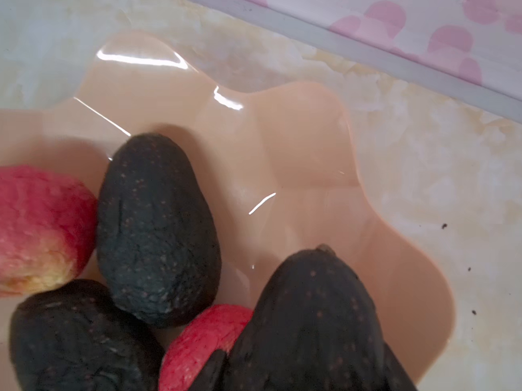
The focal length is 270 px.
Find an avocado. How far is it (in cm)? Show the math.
Location: (157, 246)
Opposite edges: (131, 137), (175, 325)
Size in the image = √((175 − 131)² + (325 − 137)²) = 193 px
True size ≈ 8.5 cm
Distance from the camera = focal length × true size ÷ size in the image = 270 × 8.5 ÷ 193 = 11.9 cm
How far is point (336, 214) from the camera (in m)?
0.14
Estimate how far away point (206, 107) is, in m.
0.14
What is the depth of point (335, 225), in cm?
14.0
